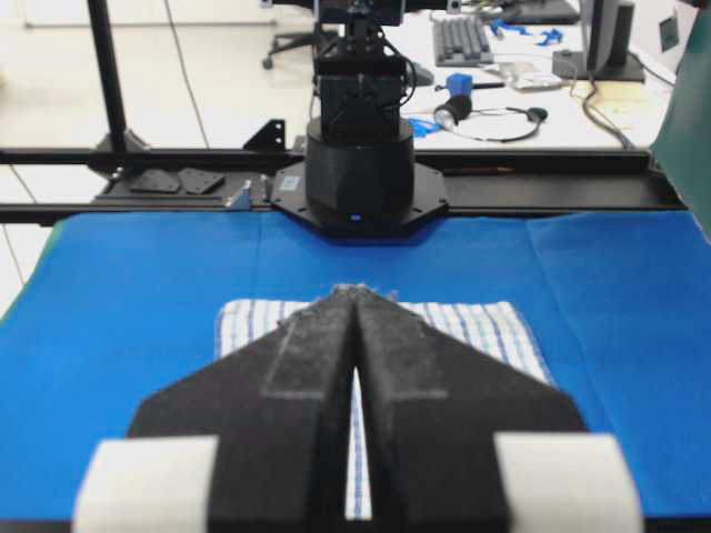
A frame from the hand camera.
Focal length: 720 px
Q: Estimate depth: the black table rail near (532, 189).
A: 85.2 centimeters
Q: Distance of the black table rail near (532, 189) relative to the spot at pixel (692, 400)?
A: 36.3 centimeters
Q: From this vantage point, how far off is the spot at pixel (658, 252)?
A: 73.7 centimeters
